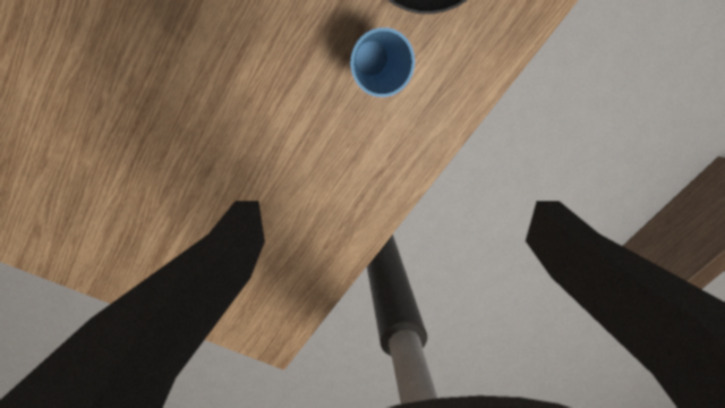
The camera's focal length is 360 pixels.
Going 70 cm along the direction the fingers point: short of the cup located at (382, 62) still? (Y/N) N
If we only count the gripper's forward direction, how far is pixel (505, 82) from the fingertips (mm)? 402 mm
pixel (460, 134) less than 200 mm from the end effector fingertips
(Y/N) N
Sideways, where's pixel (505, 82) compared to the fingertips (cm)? 19.2 cm right
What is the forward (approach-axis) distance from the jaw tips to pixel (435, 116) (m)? 0.391 m
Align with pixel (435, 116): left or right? right
